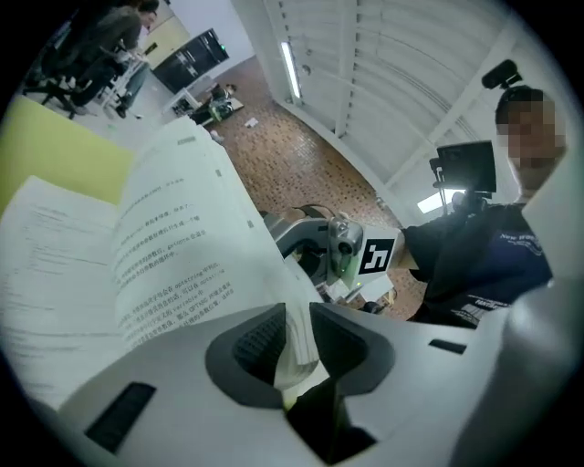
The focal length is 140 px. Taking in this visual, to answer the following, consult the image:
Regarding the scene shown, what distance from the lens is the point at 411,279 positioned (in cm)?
208.3

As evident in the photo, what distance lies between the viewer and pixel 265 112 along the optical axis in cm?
299.0

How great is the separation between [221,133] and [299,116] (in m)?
2.26

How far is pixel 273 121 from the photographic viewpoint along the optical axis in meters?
2.91

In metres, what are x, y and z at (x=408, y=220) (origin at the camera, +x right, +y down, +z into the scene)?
(2.149, -0.299, 2.179)

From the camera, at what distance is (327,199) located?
2.48 metres

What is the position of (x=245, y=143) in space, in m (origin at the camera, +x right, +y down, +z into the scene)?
(-1.221, -2.310, 2.962)

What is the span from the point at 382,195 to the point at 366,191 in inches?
12.97

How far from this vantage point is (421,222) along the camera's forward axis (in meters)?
2.07

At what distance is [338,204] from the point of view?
8.000ft

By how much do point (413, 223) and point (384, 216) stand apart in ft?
2.11

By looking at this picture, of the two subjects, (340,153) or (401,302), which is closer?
(401,302)

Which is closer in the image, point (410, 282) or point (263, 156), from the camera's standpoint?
point (410, 282)

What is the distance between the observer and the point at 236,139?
9.947 feet

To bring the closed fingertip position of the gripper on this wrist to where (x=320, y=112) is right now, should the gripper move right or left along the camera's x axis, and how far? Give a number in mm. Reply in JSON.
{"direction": "right", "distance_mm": 591}

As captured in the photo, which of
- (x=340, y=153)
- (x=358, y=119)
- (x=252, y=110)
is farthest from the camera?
(x=252, y=110)

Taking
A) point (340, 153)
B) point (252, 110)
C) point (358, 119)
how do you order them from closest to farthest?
point (358, 119)
point (340, 153)
point (252, 110)

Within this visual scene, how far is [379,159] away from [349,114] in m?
1.04

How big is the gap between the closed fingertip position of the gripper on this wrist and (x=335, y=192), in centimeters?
262.2

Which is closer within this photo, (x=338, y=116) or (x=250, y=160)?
(x=338, y=116)

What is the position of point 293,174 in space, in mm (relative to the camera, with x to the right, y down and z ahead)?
(-31, -1244, 2652)

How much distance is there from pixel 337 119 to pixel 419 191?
2.01 m

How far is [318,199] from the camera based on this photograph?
2.51 m

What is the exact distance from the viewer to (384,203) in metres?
2.29

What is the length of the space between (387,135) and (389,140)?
0.311 ft

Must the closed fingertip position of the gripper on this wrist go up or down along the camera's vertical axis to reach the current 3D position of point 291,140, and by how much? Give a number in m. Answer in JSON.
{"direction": "up", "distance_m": 2.237}

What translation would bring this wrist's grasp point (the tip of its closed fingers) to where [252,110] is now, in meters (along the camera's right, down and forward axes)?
(-1.234, -3.669, 2.961)
